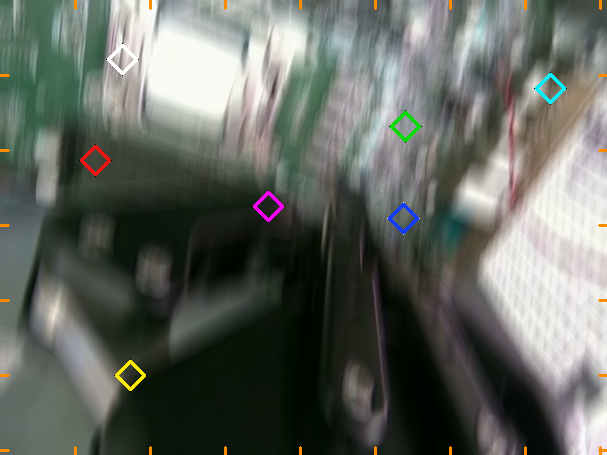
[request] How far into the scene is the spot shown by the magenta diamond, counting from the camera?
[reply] 11.1cm
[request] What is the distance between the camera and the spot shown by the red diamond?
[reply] 21.3cm
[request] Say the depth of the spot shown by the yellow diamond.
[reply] 6.7cm
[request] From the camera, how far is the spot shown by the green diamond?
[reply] 20.3cm
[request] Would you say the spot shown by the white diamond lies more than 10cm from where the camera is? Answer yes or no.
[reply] yes
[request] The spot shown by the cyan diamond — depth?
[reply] 17.9cm
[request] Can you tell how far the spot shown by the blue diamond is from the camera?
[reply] 23.2cm
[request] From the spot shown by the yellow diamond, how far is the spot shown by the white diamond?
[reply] 16.5cm
